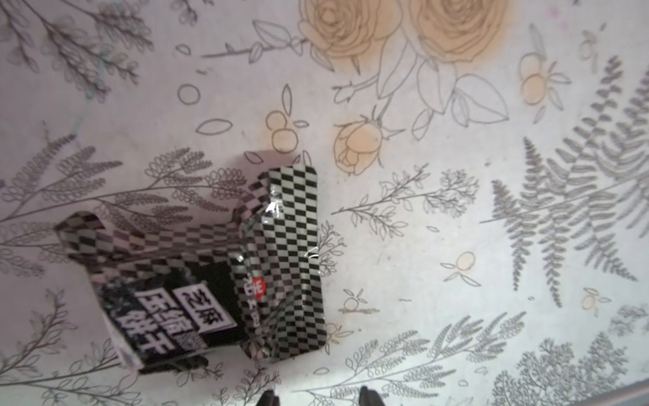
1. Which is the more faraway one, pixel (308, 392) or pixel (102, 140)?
Pixel (308, 392).
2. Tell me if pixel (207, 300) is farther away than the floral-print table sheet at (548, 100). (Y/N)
N.
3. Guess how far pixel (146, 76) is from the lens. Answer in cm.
Approximately 8.6 cm.
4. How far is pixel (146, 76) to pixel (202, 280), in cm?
Approximately 5.6 cm.
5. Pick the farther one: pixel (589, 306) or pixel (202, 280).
Pixel (589, 306).
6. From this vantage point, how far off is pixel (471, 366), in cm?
Approximately 12.3 cm.
